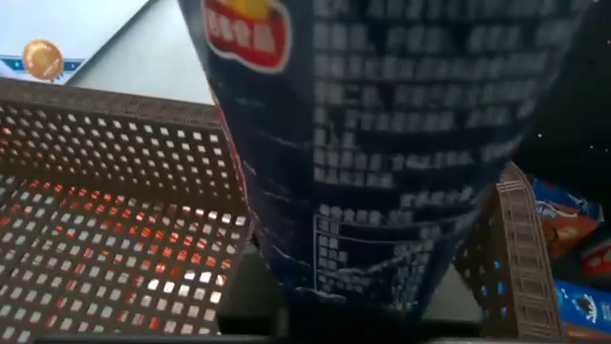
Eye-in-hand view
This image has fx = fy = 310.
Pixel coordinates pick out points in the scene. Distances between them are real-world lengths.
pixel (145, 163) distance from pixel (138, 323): 110 millimeters
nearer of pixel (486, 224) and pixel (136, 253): Pixel (486, 224)
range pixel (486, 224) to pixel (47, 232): 312 millimeters
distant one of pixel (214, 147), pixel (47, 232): Pixel (47, 232)
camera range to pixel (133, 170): 239 millimeters
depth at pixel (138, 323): 207 millimeters
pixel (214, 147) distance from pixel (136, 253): 105 millimeters
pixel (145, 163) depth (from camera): 231 millimeters
